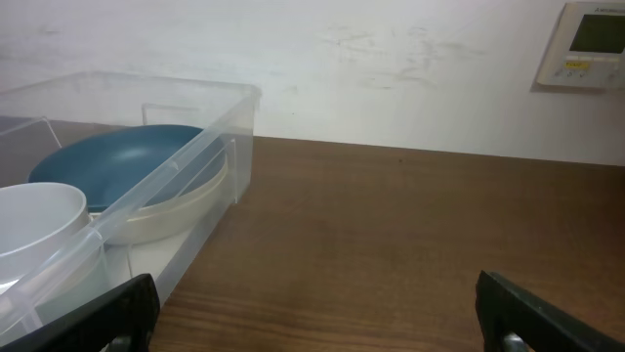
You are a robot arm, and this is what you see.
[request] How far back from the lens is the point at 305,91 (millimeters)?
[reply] around 583 millimeters
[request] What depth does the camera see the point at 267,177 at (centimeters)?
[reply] around 49.3 centimeters
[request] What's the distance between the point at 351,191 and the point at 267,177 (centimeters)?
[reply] around 13.1 centimeters
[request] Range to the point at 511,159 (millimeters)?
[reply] around 598 millimeters
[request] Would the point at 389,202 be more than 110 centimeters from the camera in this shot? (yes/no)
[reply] no
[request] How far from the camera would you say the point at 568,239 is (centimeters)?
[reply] around 39.6 centimeters
